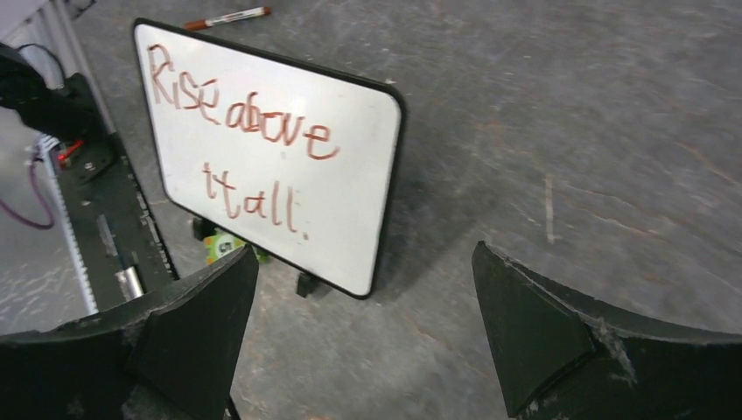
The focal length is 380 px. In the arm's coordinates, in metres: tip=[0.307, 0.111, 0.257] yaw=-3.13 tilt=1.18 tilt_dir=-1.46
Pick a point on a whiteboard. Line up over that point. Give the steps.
Whiteboard: pixel (271, 157)
Going straight down, the gripper lands at: (427, 293)
Offset right in the image ≈ -0.127 m
Offset up in the image ≈ 0.118 m
Image right, in the arm's axes = (cos(yaw), sin(yaw)) = (cos(-3.13), sin(-3.13)) = (-1.000, -0.012)
Image up, in the arm's axes = (-sin(yaw), cos(yaw)) = (0.012, -1.000)
Move = offset right × image right + offset up × image up = -0.127 × (-1.000, -0.012) + 0.118 × (0.012, -1.000) = (0.128, -0.116) m
Goal = tip + move = (0.307, 0.111) + (0.128, -0.116) = (0.435, -0.005) m
Distance to move = √(0.128² + (-0.116)²) = 0.173 m
Lined up already (within 0.02 m)? 0.173 ≥ 0.02, so no
